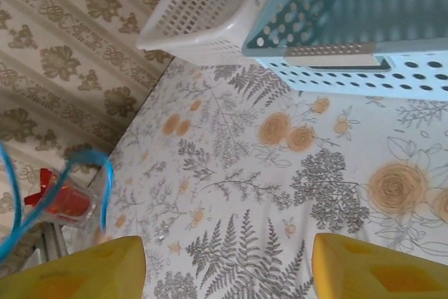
**Question:** What's the camera depth reading for the perforated pale-blue plastic basket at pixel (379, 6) in millimeters? Leave out the unit.
**Answer:** 345

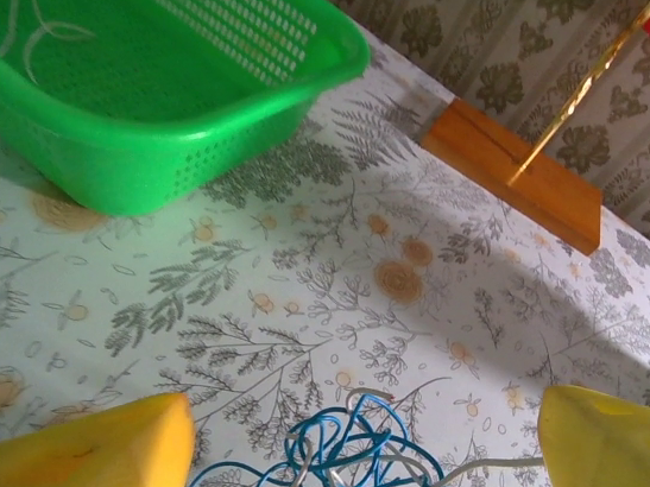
**Question:** What's the camera depth reading for the green basket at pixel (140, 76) in millimeters? Leave out the unit.
**Answer:** 370

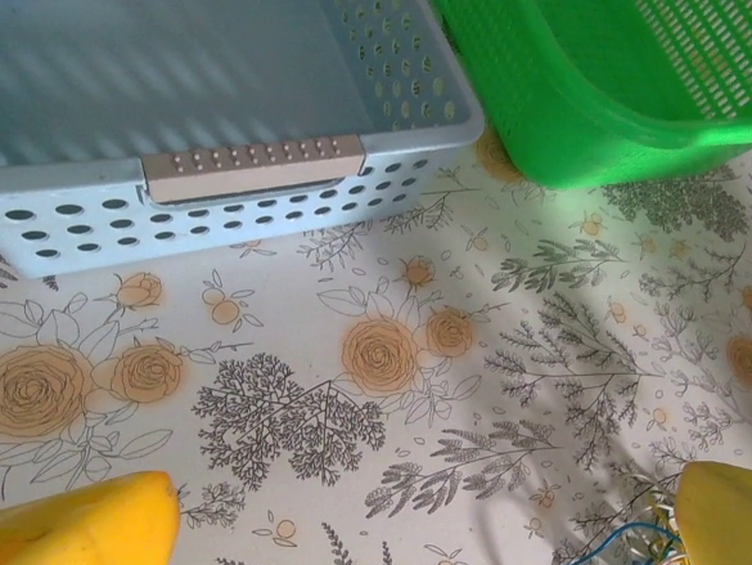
**Question:** What's the camera depth reading for the green basket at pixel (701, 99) in millimeters? Leave out the unit.
**Answer:** 411

